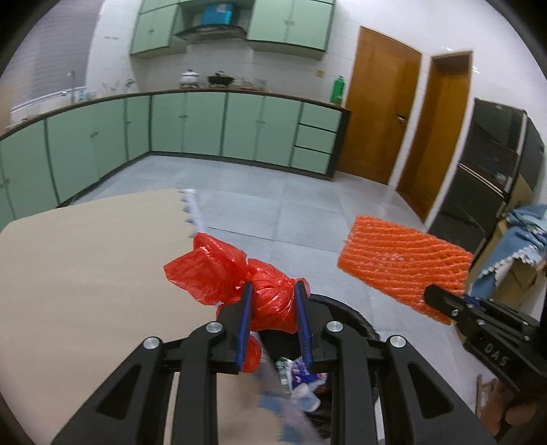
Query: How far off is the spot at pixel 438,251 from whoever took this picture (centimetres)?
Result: 15
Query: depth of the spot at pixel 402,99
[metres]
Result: 1.86
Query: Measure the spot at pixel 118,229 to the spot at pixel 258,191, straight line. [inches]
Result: 55
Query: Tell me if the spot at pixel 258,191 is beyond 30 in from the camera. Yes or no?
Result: yes
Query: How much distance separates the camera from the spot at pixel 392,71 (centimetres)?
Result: 167
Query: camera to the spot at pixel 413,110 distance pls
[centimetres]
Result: 189
